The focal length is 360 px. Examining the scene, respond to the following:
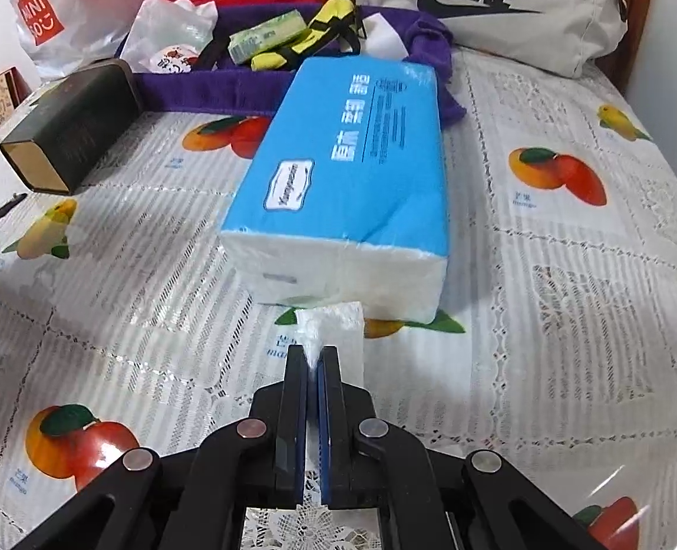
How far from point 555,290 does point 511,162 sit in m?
0.10

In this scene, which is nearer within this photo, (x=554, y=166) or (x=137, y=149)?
(x=554, y=166)

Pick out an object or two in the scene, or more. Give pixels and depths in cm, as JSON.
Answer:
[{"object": "white tissue", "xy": [331, 326], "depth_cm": 13.5}, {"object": "purple tray", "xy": [198, 90], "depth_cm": 26.1}]

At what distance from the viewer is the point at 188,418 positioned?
14.4 centimetres

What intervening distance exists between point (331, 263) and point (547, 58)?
391mm

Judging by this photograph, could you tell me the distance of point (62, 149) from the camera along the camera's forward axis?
0.21m

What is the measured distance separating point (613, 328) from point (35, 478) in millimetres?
323

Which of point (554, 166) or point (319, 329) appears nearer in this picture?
point (319, 329)

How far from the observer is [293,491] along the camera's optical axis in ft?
0.21

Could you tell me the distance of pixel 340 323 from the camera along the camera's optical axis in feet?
0.45

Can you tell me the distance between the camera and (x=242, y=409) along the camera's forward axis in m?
0.15

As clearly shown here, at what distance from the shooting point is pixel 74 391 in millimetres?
147

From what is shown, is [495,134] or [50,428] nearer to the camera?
[50,428]

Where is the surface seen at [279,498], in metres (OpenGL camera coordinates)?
(-0.011, -0.047, -0.065)

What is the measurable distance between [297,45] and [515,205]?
0.22 metres

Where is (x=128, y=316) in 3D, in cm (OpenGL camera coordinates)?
(-11.3, -2.3, -17.2)

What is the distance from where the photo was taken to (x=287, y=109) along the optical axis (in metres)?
0.17

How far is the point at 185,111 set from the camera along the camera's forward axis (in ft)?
0.92
